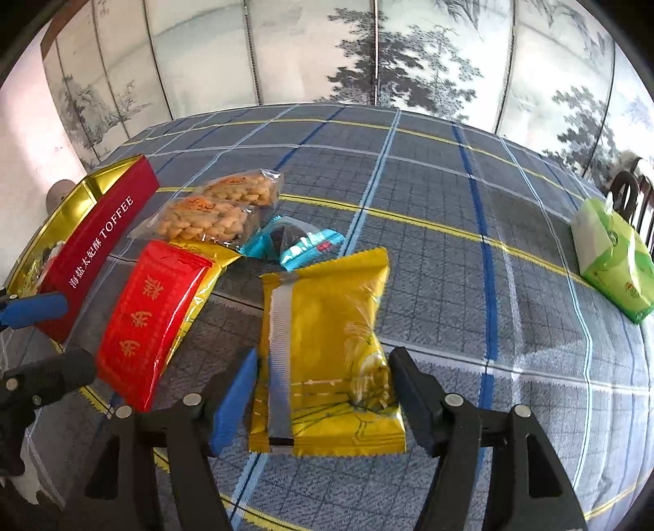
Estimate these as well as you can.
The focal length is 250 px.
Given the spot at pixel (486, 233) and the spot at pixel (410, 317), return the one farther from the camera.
the spot at pixel (486, 233)
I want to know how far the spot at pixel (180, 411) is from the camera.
6.4 cm
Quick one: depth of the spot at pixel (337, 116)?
35.6 cm
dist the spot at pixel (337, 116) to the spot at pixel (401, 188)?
24.5 cm
